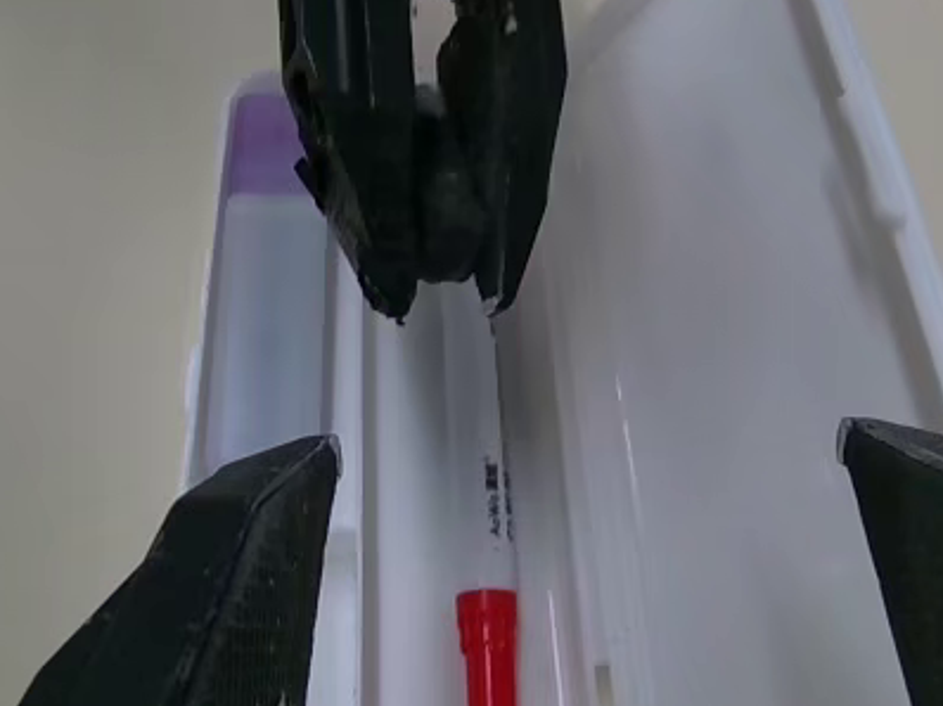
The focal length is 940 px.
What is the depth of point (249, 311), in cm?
22.4
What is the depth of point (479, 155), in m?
0.147
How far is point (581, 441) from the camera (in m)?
0.229
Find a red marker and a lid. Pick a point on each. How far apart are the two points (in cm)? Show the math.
Red marker: at (482, 493), depth ≈ 21.3 cm
Lid: at (735, 167), depth ≈ 19.4 cm
Offset in the image plane ≈ 8.8 cm
Depth offset = 21.3 - 19.4 = 1.9 cm
Distance = √(offset in the image plane² + depth offset²) = √(8.8² + 1.9²) = 9.0 cm
